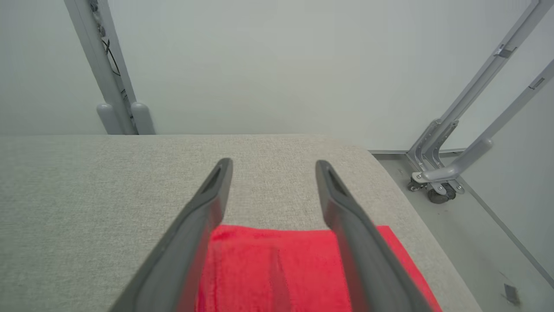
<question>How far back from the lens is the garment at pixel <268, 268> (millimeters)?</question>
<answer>Estimated at 156 millimeters.</answer>
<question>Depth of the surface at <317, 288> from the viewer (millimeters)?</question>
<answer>Its depth is about 153 millimeters.</answer>
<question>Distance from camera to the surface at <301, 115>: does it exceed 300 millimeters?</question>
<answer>Yep.</answer>
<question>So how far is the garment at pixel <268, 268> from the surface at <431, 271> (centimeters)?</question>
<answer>That's roughly 18.6 centimeters.</answer>
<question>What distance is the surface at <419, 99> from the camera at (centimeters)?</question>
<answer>Its depth is about 67.1 centimeters.</answer>
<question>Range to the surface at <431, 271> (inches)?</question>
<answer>About 8.6 inches.</answer>
